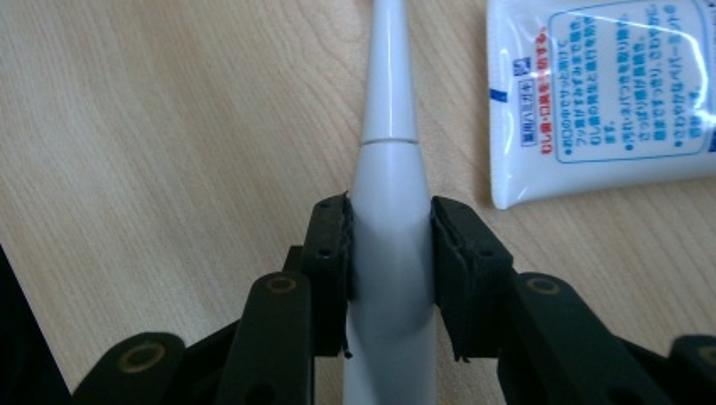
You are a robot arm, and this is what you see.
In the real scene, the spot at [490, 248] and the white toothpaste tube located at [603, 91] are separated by 5.9 centimetres, point to point.
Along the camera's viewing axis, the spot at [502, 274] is 7.2 centimetres out.
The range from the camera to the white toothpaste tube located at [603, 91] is 9.6 centimetres.
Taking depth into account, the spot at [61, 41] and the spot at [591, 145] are 16.4 centimetres apart.
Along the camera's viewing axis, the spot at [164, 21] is 11.8 centimetres out.
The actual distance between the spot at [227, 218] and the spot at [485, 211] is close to 8.1 centimetres.
